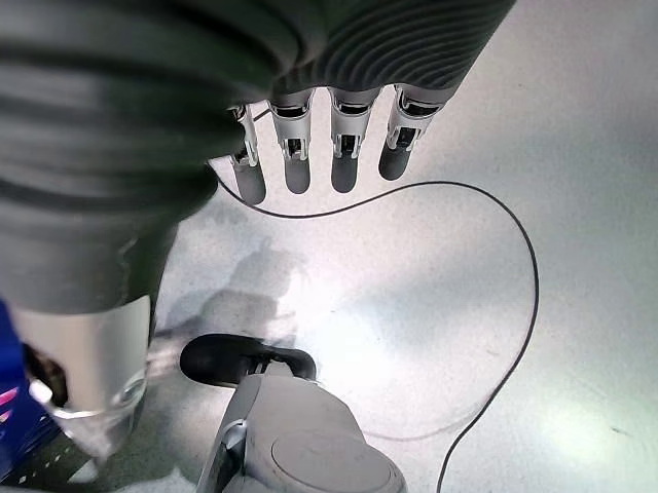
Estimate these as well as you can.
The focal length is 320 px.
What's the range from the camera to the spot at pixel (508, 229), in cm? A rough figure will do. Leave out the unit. 55
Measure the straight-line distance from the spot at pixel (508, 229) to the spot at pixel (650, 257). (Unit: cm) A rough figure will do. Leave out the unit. 27
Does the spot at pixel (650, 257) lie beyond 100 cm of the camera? No.
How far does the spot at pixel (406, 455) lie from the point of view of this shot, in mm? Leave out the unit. 483
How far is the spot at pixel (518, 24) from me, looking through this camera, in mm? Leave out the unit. 617
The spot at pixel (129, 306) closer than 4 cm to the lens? No.
